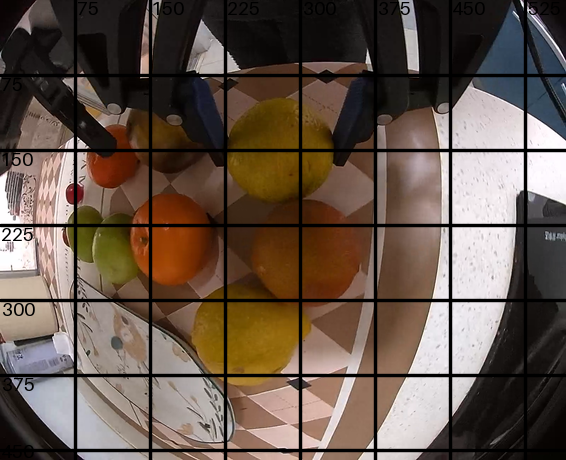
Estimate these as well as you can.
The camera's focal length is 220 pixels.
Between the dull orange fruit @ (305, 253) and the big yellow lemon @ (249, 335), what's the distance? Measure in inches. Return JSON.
{"value_in": 1.8}
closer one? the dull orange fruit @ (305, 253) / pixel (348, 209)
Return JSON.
{"value": "dull orange fruit @ (305, 253)"}
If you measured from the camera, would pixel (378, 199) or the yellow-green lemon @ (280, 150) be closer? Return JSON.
{"value": "yellow-green lemon @ (280, 150)"}
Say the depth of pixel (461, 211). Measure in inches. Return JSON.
{"value_in": 4.4}
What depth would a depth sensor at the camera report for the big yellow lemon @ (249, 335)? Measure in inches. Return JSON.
{"value_in": 3.5}
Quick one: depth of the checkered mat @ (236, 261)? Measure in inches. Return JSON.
{"value_in": 5.8}
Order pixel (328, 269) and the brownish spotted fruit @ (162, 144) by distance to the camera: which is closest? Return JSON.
{"value": "pixel (328, 269)"}
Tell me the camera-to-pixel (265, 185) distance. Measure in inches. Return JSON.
{"value_in": 4.0}
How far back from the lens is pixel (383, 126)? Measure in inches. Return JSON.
{"value_in": 5.0}
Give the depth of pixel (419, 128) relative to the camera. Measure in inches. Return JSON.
{"value_in": 4.8}
